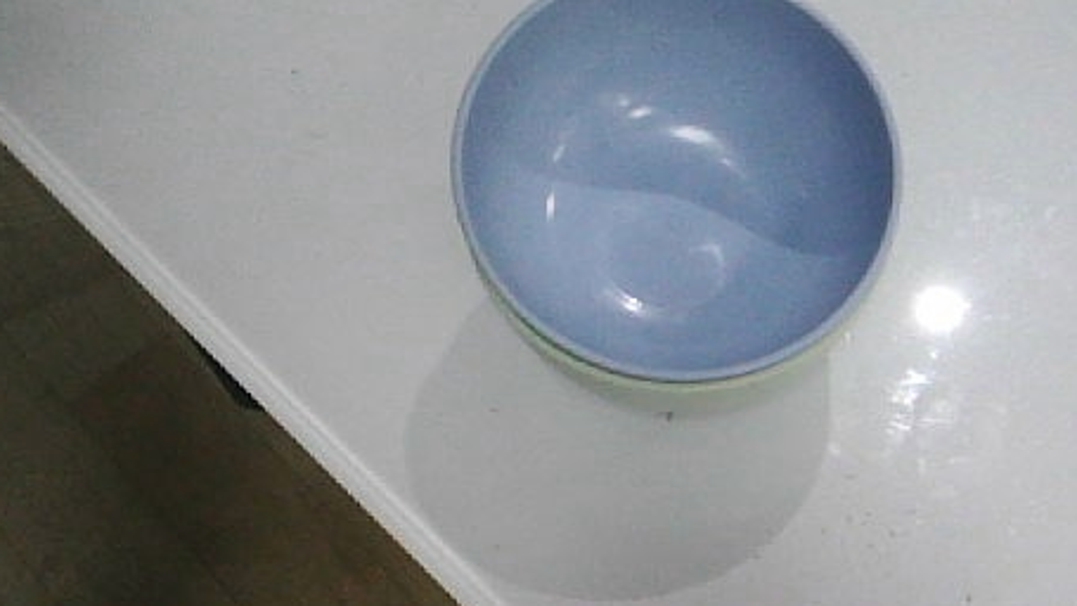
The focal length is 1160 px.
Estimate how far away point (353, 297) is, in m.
0.418
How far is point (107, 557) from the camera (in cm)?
113.3
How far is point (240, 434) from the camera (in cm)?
118.4
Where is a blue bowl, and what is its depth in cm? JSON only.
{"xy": [673, 162], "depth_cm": 41.2}
